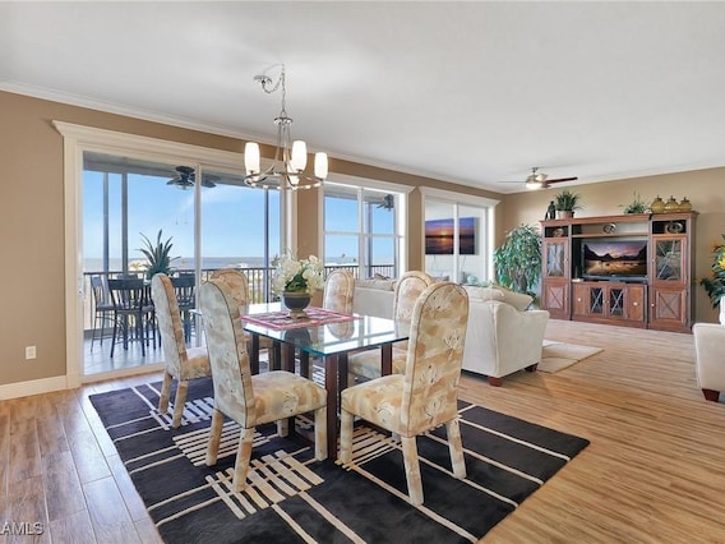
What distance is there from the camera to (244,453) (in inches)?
83.1

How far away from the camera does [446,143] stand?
525 cm

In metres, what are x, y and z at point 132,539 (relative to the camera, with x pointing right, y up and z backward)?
(-0.97, -1.13, -1.75)

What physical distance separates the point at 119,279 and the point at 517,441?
13.5 feet

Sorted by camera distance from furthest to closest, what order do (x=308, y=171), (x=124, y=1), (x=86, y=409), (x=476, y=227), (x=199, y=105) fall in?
1. (x=476, y=227)
2. (x=308, y=171)
3. (x=199, y=105)
4. (x=86, y=409)
5. (x=124, y=1)

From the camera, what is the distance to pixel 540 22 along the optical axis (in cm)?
247

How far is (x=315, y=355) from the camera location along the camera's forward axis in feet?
7.10

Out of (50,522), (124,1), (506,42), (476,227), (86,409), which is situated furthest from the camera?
(476,227)

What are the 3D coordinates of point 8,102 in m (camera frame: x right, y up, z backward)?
(-2.90, 1.38, -3.40)

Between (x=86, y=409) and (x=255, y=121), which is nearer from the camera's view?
(x=86, y=409)

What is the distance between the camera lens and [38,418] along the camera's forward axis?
118 inches

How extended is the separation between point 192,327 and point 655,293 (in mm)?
6895

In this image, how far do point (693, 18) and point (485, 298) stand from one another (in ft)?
7.79

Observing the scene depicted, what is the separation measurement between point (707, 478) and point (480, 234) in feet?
22.2

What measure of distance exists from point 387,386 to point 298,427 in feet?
3.04

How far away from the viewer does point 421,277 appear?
3301mm

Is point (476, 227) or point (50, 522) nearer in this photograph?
point (50, 522)

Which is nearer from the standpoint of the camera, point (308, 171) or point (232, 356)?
point (232, 356)

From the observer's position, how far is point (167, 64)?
3.01 metres

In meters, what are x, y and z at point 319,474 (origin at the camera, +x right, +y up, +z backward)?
(-0.23, -1.10, -2.25)

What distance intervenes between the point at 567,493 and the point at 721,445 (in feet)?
4.34

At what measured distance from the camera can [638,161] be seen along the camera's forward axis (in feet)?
20.4

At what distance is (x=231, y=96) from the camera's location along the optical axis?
3641mm
